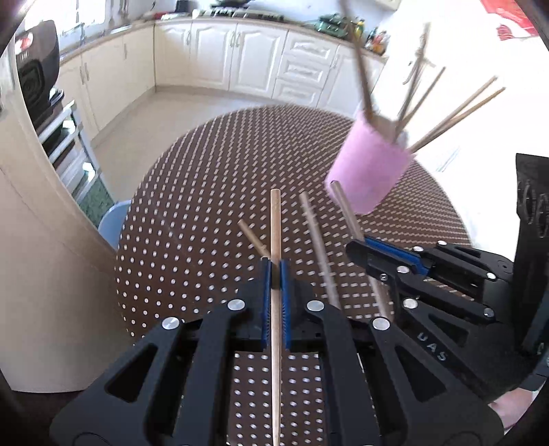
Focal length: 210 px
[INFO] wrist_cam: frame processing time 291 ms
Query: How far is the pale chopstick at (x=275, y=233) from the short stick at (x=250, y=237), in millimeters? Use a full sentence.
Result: Going straight from the pale chopstick at (x=275, y=233) to the short stick at (x=250, y=237) covers 87 mm.
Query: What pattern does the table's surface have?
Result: It has rows of small light spots on a dark brown background.
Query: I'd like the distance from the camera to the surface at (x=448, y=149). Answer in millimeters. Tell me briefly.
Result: The depth of the surface at (x=448, y=149) is 427 mm.
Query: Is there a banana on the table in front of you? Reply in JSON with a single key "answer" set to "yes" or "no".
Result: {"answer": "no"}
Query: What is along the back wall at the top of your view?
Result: It's a row of white kitchen cabinets and drawers.
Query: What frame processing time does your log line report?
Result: 291 ms
